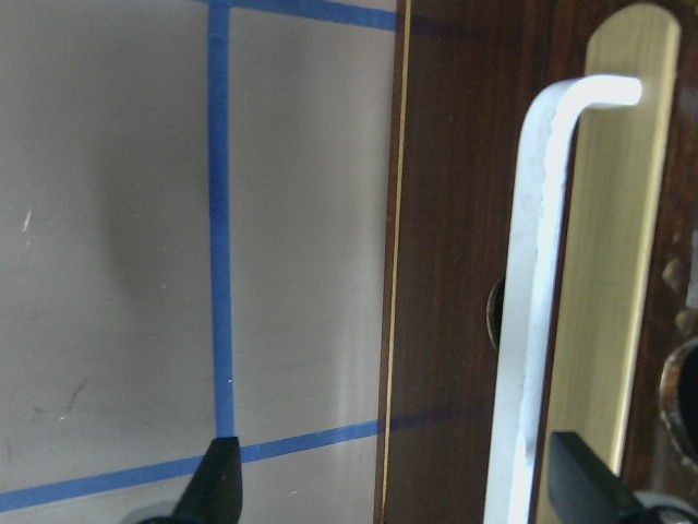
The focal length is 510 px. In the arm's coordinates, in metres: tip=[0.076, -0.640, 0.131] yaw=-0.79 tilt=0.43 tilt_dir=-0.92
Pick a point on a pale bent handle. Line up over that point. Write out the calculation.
Pale bent handle: at (541, 274)
Spot straight below the gripper: (275, 332)
Error right in the picture ≈ 0.035 m
Error up in the picture ≈ 0.055 m
Picture right, in the arm's axes = (cos(yaw), sin(yaw)) = (cos(-0.79), sin(-0.79)) = (0.704, -0.710)
Picture up, in the arm's axes = (-sin(yaw), cos(yaw)) = (0.710, 0.704)
Move = error right × picture right + error up × picture up = 0.035 × (0.704, -0.710) + 0.055 × (0.710, 0.704) = (0.064, 0.014) m
Goal = tip + move = (0.076, -0.640) + (0.064, 0.014) = (0.140, -0.626) m
Length of the move = √(0.064² + 0.014²) = 0.066 m
Lined up already (within 0.02 m)? 0.066 ≥ 0.02, so no
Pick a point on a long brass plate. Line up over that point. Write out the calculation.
Long brass plate: at (612, 218)
Spot straight below the gripper: (275, 332)
Error right in the picture ≈ 0.060 m
Error up in the picture ≈ 0.070 m
Picture right, in the arm's axes = (cos(yaw), sin(yaw)) = (cos(-0.79), sin(-0.79)) = (0.704, -0.710)
Picture up, in the arm's axes = (-sin(yaw), cos(yaw)) = (0.710, 0.704)
Move = error right × picture right + error up × picture up = 0.060 × (0.704, -0.710) + 0.070 × (0.710, 0.704) = (0.092, 0.007) m
Goal = tip + move = (0.076, -0.640) + (0.092, 0.007) = (0.168, -0.633) m
Length of the move = √(0.092² + 0.007²) = 0.092 m
Lined up already (within 0.02 m)? 0.092 ≥ 0.02, so no
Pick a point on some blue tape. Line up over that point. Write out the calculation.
Blue tape: at (219, 218)
Spot straight below the gripper: (275, 332)
Error right in the picture ≈ -0.027 m
Error up in the picture ≈ 0.065 m
Picture right, in the arm's axes = (cos(yaw), sin(yaw)) = (cos(-0.79), sin(-0.79)) = (0.704, -0.710)
Picture up, in the arm's axes = (-sin(yaw), cos(yaw)) = (0.710, 0.704)
Move = error right × picture right + error up × picture up = -0.027 × (0.704, -0.710) + 0.065 × (0.710, 0.704) = (0.027, 0.065) m
Goal = tip + move = (0.076, -0.640) + (0.027, 0.065) = (0.103, -0.575) m
Length of the move = √(0.027² + 0.065²) = 0.070 m
Lined up already (within 0.02 m)? 0.070 ≥ 0.02, so no
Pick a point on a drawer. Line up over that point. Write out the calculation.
Drawer: at (459, 218)
Spot straight below the gripper: (275, 332)
Error right in the picture ≈ 0.070 m
Error up in the picture ≈ 0.065 m
Picture right, in the arm's axes = (cos(yaw), sin(yaw)) = (cos(-0.79), sin(-0.79)) = (0.704, -0.710)
Picture up, in the arm's axes = (-sin(yaw), cos(yaw)) = (0.710, 0.704)
Move = error right × picture right + error up × picture up = 0.070 × (0.704, -0.710) + 0.065 × (0.710, 0.704) = (0.095, -0.004) m
Goal = tip + move = (0.076, -0.640) + (0.095, -0.004) = (0.171, -0.644) m
Length of the move = √(0.095² + (-0.004)²) = 0.095 m
Lined up already (within 0.02 m)? 0.095 ≥ 0.02, so no
